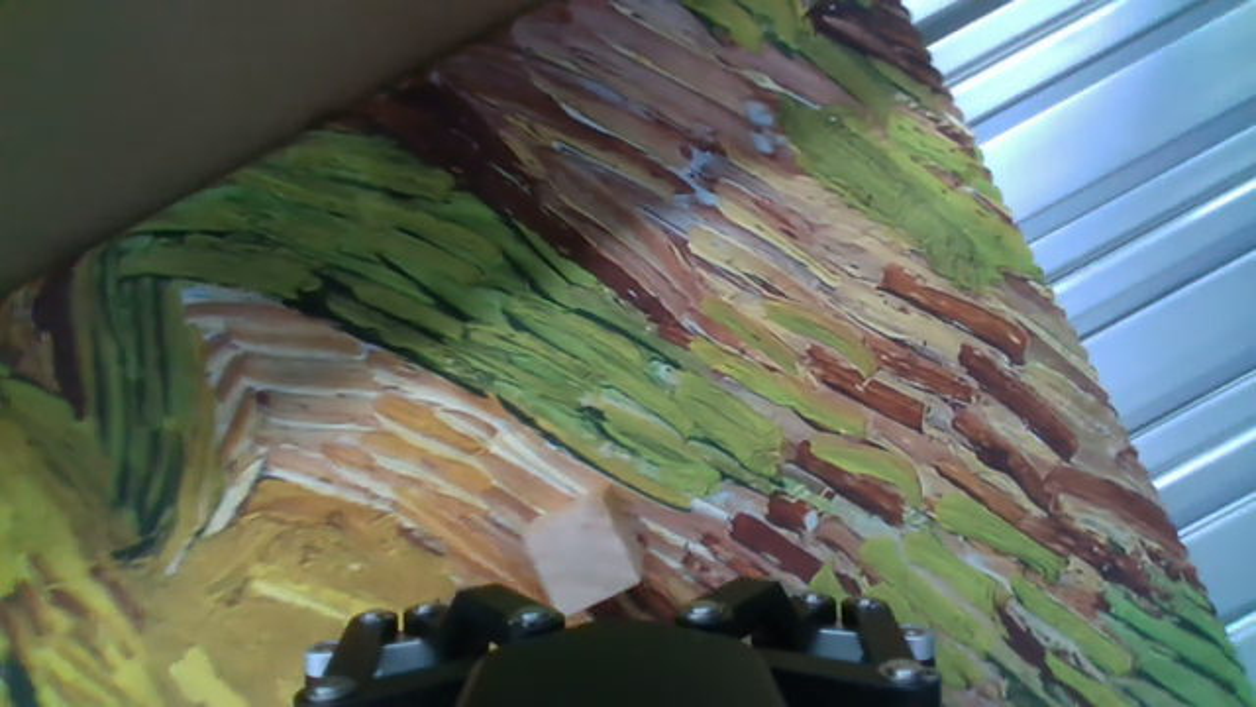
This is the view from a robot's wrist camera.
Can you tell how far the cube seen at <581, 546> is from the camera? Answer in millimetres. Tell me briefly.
The camera is separated from the cube seen at <581, 546> by 294mm.
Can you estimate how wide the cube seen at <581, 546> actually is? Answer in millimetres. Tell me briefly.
The breadth of the cube seen at <581, 546> is about 33mm.
